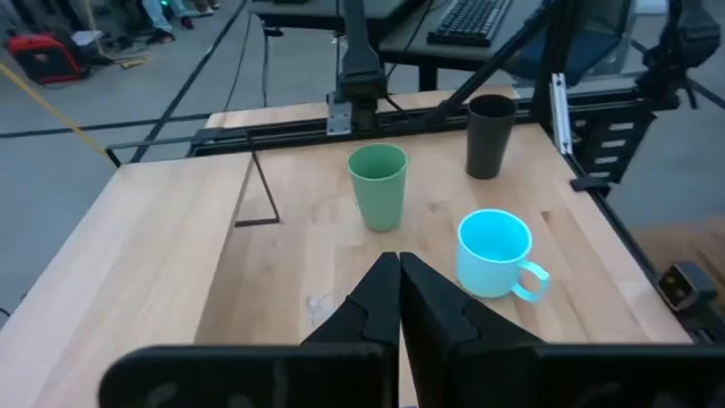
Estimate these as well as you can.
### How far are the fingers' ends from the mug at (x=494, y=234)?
409 mm

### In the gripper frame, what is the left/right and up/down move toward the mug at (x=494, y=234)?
160 mm right; 143 mm down

